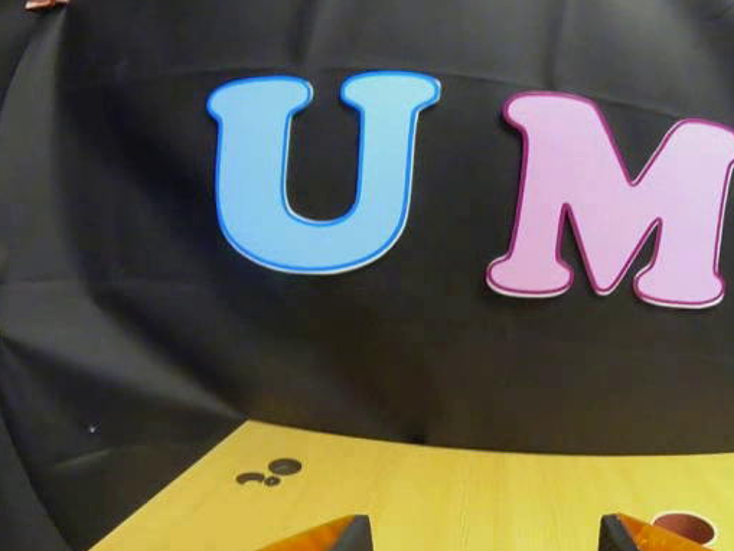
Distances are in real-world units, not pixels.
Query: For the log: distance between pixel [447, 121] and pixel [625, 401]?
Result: about 55.6 cm
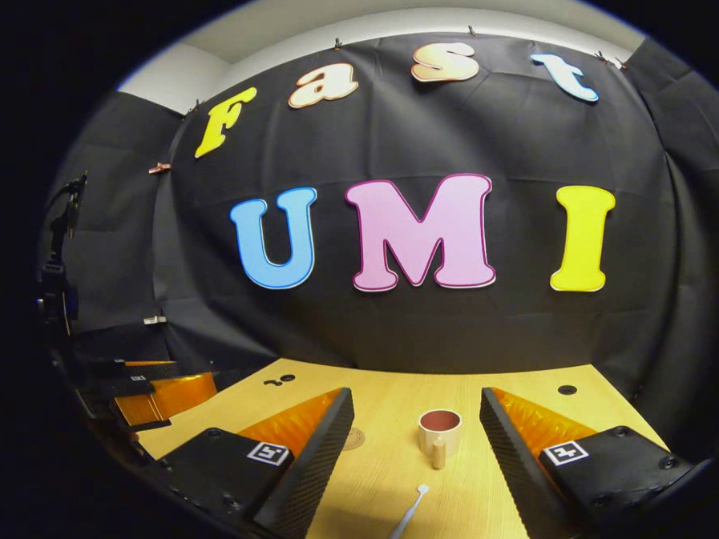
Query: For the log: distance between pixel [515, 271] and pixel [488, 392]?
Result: about 49.5 cm
